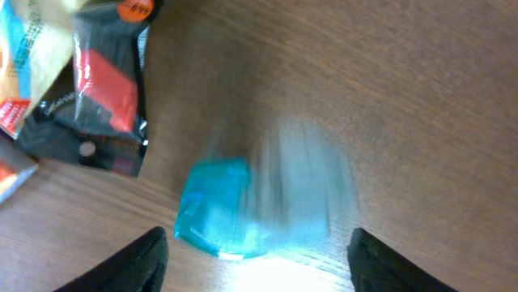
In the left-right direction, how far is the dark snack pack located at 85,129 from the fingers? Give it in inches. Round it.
5 in to the left
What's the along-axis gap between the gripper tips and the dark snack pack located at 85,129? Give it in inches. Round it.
4 in
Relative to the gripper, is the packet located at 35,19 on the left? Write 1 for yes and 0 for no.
1
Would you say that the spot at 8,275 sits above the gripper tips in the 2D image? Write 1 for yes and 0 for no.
0
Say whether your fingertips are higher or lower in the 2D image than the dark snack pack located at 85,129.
lower
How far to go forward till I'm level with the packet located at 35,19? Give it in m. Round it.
0.09 m
